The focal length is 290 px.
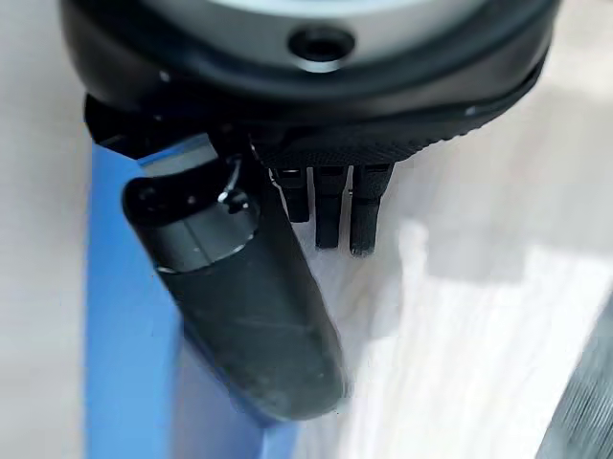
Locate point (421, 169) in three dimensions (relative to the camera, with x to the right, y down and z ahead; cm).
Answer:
(6.5, -3.9, 16.3)

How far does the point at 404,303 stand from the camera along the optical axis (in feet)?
0.555

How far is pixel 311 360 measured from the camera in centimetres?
7.5

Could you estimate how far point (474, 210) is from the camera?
146 mm

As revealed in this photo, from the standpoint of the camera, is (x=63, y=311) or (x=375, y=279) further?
(x=63, y=311)

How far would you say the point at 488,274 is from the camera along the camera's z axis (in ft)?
0.464

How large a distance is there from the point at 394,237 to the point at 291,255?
12.1 cm

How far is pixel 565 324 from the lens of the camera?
123mm

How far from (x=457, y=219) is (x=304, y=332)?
0.119 meters

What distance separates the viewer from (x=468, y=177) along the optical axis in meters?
0.148

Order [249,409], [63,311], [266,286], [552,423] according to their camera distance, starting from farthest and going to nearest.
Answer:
[63,311], [249,409], [552,423], [266,286]

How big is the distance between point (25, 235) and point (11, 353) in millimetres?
107

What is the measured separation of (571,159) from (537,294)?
6.0 cm

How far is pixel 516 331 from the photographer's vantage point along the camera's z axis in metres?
0.134

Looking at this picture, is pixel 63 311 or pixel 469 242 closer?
pixel 469 242

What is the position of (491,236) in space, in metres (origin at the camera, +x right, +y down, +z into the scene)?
(0.090, -0.001, 0.141)

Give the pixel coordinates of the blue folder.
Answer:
(129, 316)

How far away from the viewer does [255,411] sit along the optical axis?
0.179 meters
